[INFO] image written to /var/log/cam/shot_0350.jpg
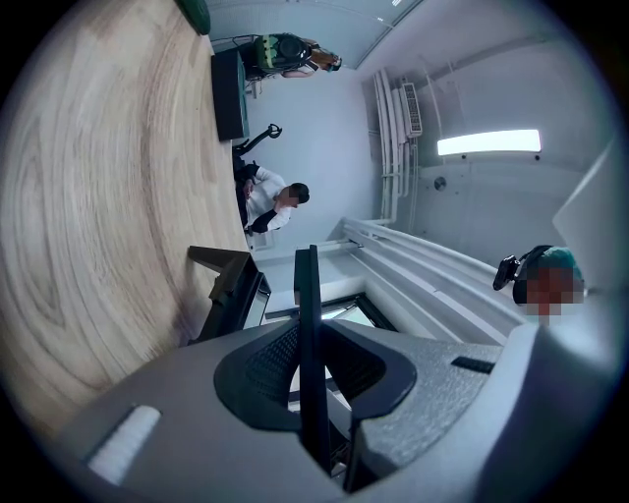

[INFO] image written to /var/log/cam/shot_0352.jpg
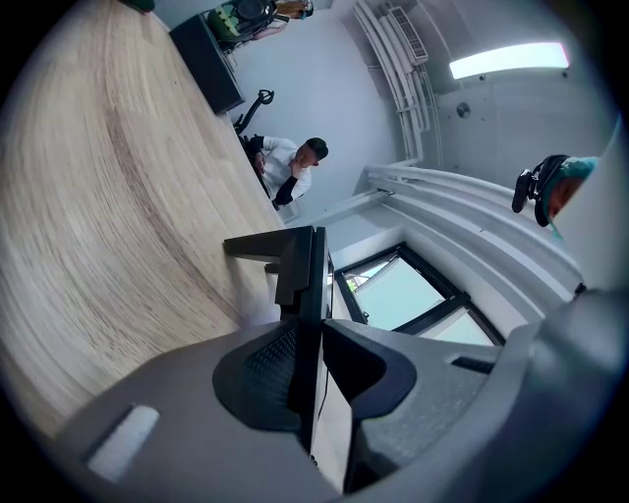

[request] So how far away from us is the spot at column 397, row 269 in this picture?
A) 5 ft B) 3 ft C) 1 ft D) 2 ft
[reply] A
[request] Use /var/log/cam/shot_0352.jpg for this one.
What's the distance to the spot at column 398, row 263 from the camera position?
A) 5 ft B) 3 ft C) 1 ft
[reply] A
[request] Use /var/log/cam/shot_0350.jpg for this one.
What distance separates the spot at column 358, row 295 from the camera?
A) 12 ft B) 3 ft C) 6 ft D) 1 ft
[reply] C
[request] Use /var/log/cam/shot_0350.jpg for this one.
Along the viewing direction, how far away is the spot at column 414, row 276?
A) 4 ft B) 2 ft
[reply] A
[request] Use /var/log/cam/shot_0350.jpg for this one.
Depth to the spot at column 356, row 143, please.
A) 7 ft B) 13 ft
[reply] A
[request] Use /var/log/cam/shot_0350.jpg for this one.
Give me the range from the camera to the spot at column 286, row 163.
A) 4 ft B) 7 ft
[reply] B
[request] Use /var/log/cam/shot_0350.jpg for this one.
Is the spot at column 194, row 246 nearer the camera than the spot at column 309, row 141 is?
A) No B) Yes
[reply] B
